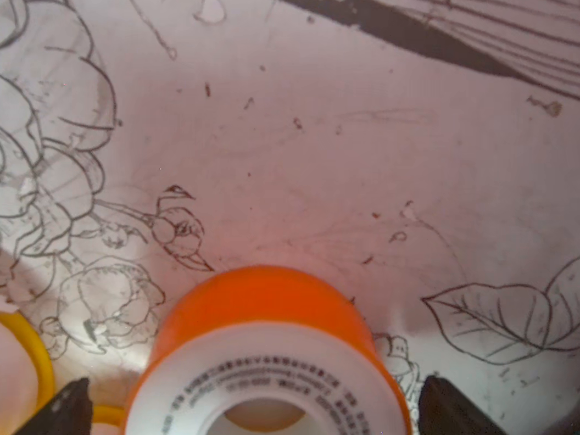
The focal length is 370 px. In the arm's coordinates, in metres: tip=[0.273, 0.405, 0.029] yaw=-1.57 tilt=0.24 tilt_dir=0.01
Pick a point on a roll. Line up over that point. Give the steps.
Roll: pixel (267, 430)
Spot straight below the gripper: (258, 353)
Error right in the picture ~ 0.002 m
Error up in the picture ~ -0.023 m
Picture right, in the arm's axes = (cos(yaw), sin(yaw)) = (cos(-1.57), sin(-1.57)) = (0.001, -1.000)
Picture up, in the arm's axes = (-sin(yaw), cos(yaw)) = (1.000, 0.001)
Move = error right * picture right + error up * picture up = 0.002 * (0.001, -1.000) + (-0.023) * (1.000, 0.001) = (-0.023, -0.002) m
Target = tip + move = (0.273, 0.405) + (-0.023, -0.002) = (0.250, 0.403) m
Length of the move = sqrt((-0.023)**2 + (-0.002)**2) = 0.023 m
Already lined up (within 0.02 m)? 0.023 >= 0.02, so no
